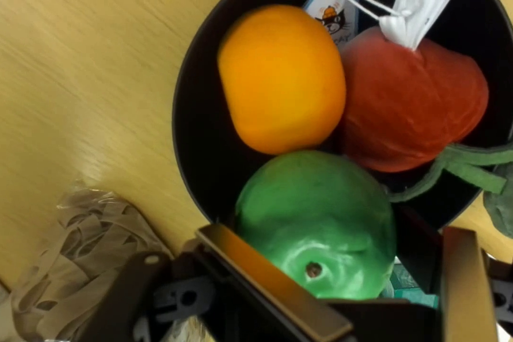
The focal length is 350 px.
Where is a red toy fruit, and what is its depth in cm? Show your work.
Position in the image: (413, 99)
Edges: (346, 99), (488, 99)
Size in the image = 488 - 346 = 142 px
Physical size ≈ 6.5 cm
Depth = focal length × physical size / size in the image = 350 × 6.5 / 142 = 16.0 cm
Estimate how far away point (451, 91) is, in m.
0.160
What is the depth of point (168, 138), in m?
0.243
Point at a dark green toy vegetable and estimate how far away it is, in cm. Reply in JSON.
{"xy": [510, 199], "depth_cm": 19.1}
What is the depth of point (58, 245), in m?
0.224
